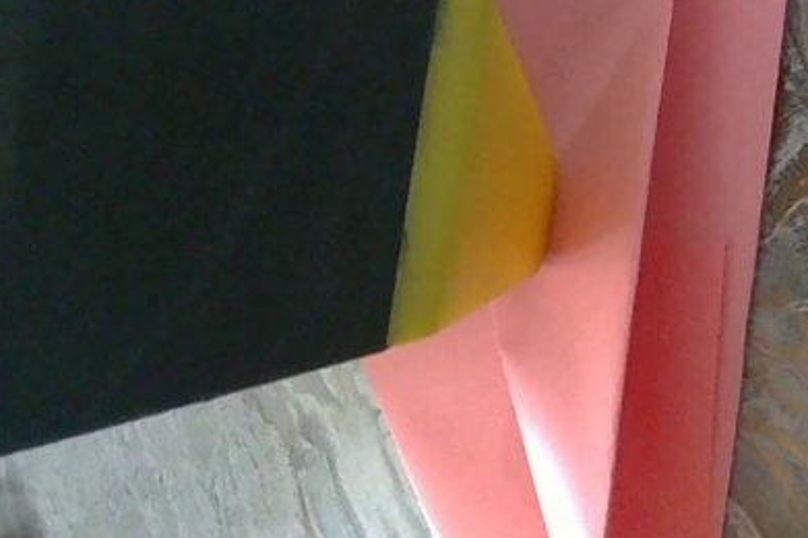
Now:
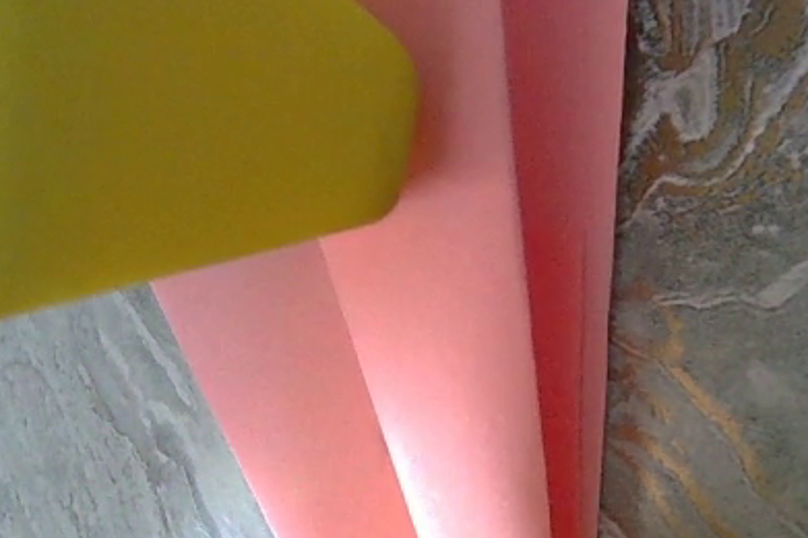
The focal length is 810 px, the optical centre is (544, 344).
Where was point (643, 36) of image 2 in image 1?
[790, 77]
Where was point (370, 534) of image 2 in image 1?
[506, 515]
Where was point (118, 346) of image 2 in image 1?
hidden
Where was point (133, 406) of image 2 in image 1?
[282, 398]
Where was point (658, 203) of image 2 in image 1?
[797, 222]
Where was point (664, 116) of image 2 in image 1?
[806, 146]
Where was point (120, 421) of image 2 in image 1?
[268, 411]
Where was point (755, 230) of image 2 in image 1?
out of view
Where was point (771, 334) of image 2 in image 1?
out of view
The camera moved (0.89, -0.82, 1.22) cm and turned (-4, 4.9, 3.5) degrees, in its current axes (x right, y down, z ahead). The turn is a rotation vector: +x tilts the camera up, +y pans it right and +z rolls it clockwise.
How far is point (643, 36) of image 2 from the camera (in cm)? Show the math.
In image 1: (790, 77)
Lens distortion: small
Corrected for the turn = (790, 77) rotated by (4, -4.9, -3.5) degrees = (703, 7)
Disparity in x = 703 - 643 = 60 px
Pixels from centre = 703 - 544 = 159 px
Depth = (focal length × move right - pixels from centre × move ahead) / disparity = (810 × 0.89 - 159 × 1.22) / 60 = (720.9 - 193.98) / 60 = 526.92 / 60 = 8.8 cm
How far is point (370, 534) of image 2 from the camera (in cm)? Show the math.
In image 1: (506, 515)
Lens distortion: small
Corrected for the turn = (506, 515) rotated by (4, -4.9, -3.5) degrees = (446, 462)
Disparity in x = 446 - 370 = 76 px
Pixels from centre = 446 - 544 = -98 px
Depth = (focal length × move right - pixels from centre × move ahead) / disparity = (810 × 0.89 - (-98) × 1.22) / 76 = (720.9 - (-119.56)) / 76 = 840.46 / 76 = 11.1 cm
